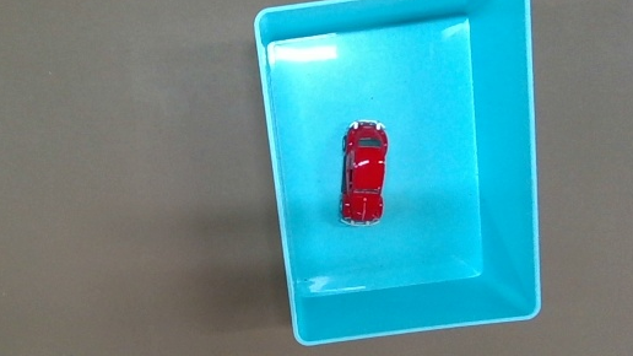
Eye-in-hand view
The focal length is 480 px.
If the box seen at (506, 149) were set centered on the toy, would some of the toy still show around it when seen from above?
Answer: No
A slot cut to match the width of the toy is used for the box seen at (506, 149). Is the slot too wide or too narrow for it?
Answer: Too narrow
